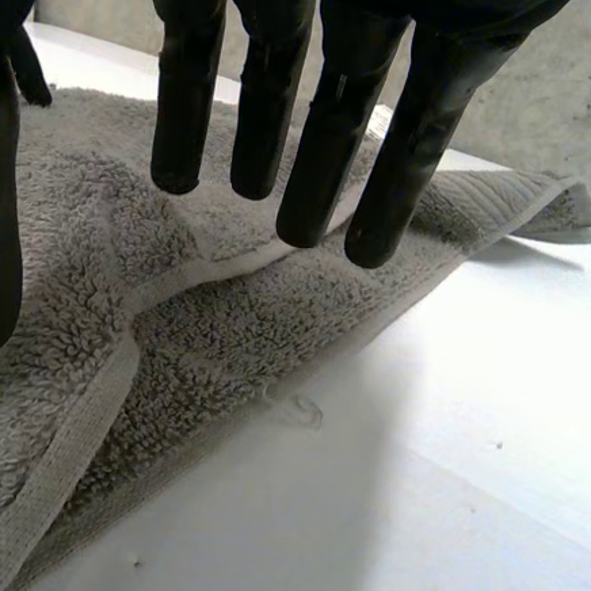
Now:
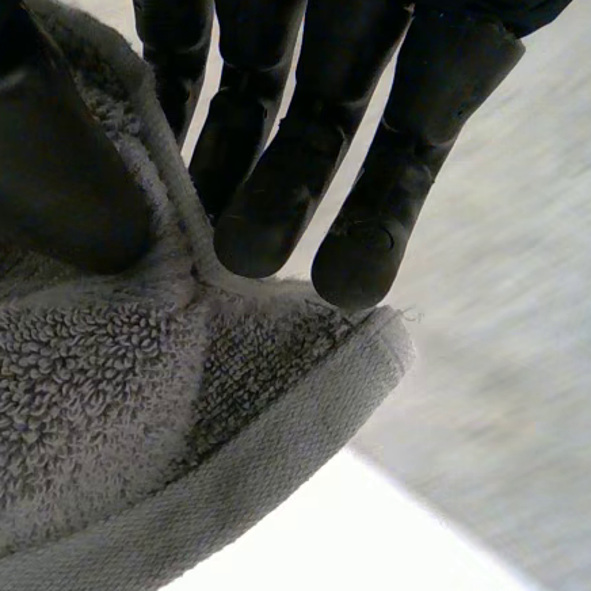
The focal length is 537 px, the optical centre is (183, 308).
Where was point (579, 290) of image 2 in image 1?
out of view
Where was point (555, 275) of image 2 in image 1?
out of view
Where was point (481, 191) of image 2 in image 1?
out of view
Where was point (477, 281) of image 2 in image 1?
out of view
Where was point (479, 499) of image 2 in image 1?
out of view
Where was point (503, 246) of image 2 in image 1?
out of view
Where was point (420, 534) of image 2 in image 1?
out of view
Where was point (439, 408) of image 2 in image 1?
out of view
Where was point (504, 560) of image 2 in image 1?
out of view
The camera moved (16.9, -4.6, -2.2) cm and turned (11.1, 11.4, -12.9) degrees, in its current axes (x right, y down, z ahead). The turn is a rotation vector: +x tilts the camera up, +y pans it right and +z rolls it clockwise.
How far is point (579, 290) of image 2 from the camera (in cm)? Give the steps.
In image 1: out of view, so can't triangulate
Depth ≈ 50.9 cm
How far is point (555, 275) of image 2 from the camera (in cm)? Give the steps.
In image 1: out of view, so can't triangulate
Depth ≈ 51.7 cm
